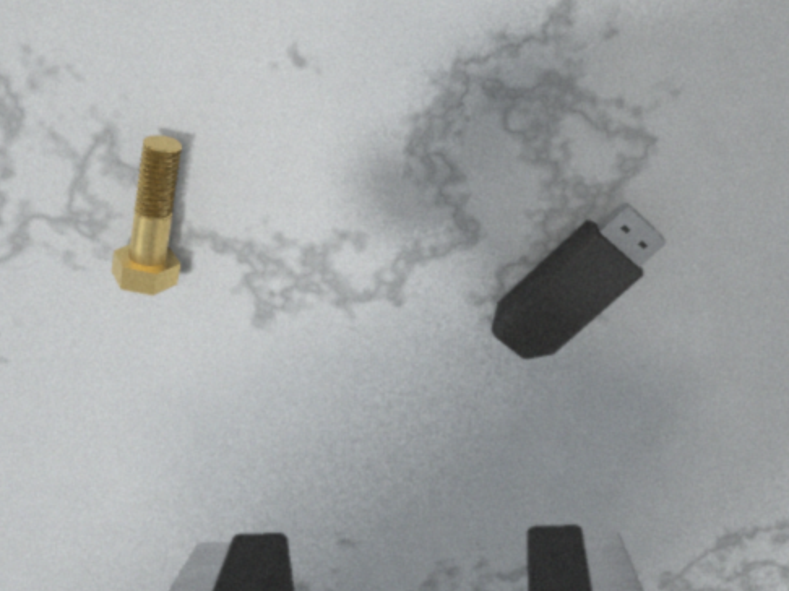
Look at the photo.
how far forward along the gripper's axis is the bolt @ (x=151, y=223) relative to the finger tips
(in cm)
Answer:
9.5 cm
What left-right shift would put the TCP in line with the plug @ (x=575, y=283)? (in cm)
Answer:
Right: 3.1 cm
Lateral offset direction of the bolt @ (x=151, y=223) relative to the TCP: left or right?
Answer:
Left
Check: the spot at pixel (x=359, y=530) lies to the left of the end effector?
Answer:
Yes
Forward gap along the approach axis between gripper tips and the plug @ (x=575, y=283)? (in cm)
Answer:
10.6 cm
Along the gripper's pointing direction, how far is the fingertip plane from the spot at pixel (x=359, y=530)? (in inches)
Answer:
4.7 in
